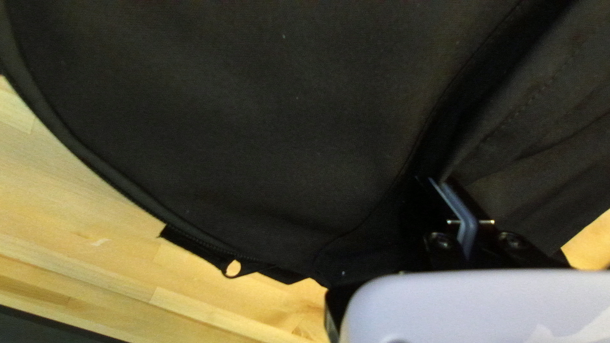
the point at (591, 235) observed depth: 14.1 inches.
the point at (150, 305) depth (from camera): 14.7 inches.
the point at (606, 285) z-depth: 3.0 inches.
estimated depth of the point at (294, 302): 15.1 inches.
depth at the point at (580, 280): 3.1 inches.
depth to the point at (94, 299): 14.4 inches.
